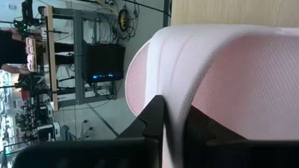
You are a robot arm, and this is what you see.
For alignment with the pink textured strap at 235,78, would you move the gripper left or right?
right
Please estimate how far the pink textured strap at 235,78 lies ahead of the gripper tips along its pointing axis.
2.3 cm
